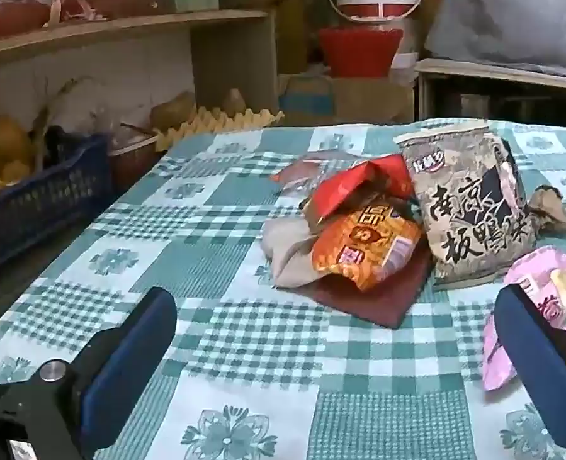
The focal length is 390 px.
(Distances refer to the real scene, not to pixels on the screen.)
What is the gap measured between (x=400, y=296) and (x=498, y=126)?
451mm

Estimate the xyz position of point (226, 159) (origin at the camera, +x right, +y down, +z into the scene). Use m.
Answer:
(-0.080, -0.096, 0.531)

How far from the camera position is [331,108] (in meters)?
0.902

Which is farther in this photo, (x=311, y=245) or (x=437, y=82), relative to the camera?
(x=437, y=82)

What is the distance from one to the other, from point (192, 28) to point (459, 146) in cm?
95.1

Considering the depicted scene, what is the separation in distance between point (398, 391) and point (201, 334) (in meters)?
0.129

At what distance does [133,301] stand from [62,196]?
32.2 cm

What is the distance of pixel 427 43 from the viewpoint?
101.4cm

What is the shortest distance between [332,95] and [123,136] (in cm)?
50.2

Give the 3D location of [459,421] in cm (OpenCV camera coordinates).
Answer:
(8.4, 10.0, 16.5)

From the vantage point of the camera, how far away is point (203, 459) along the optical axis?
0.543ft

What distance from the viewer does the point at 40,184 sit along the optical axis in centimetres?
46.3

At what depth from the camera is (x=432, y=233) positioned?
0.257m

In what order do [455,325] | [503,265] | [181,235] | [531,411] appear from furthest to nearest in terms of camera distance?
[181,235]
[503,265]
[455,325]
[531,411]

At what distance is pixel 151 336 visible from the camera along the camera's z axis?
0.098 m

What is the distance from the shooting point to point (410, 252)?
24.8 centimetres

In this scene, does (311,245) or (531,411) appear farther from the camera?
(311,245)

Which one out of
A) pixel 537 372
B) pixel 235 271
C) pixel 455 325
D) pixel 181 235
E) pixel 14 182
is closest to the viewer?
pixel 537 372

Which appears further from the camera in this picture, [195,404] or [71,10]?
[71,10]

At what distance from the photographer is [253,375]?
0.214 m

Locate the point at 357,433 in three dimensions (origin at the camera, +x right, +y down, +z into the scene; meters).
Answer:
(0.033, 0.102, 0.172)

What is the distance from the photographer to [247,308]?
0.263 meters

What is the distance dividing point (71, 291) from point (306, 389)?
8.27 inches
